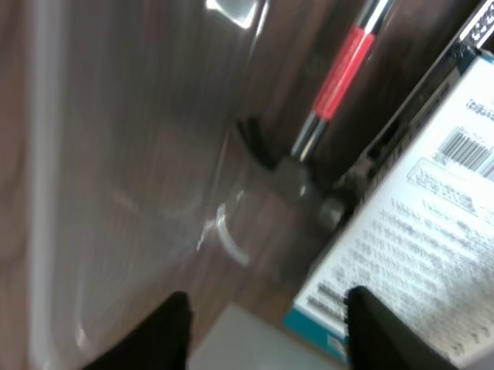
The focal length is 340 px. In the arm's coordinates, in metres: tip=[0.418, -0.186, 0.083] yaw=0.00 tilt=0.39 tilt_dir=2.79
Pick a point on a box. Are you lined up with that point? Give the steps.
Box: at (468, 242)
Where the gripper would land: (334, 202)
Error right in the picture ≈ 0.056 m
Error up in the picture ≈ 0.007 m, after correcting for the viewing angle (in raw pixels, the point is below the landing spot)
Picture right, in the arm's axes = (cos(yaw), sin(yaw)) = (cos(0.00), sin(0.00)) = (1.000, 0.000)
Picture up, in the arm's axes = (-sin(yaw), cos(yaw)) = (0.000, 1.000)
Move = error right · picture right + error up · picture up = 0.056 · (1.000, 0.000) + 0.007 · (0.000, 1.000) = (0.056, 0.007) m
Goal = tip + move = (0.418, -0.186) + (0.056, 0.007) = (0.474, -0.179) m
Distance to move = √(0.056² + 0.007²) = 0.056 m
Lined up (within 0.02 m)? 0.056 ≥ 0.02, so no
